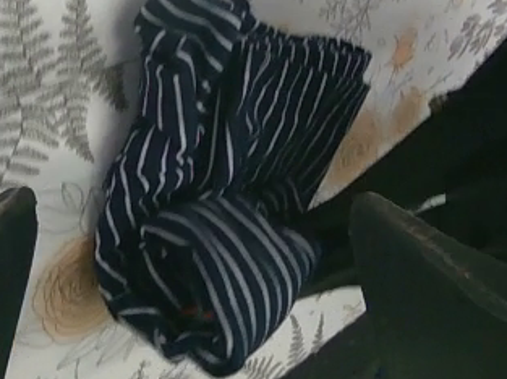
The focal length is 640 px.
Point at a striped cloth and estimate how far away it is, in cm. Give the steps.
Pixel: (248, 106)
Edges: (165, 356), (261, 23)
Size in pixels = √((261 - 165)² + (356 - 23)²) = 347 px
True size ≈ 11.0 cm
Distance from the camera = focal length × true size / size in pixels = 640 × 11.0 / 347 = 20.3 cm
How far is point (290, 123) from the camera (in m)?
0.218
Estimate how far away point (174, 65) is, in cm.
18.6
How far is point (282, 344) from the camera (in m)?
0.311
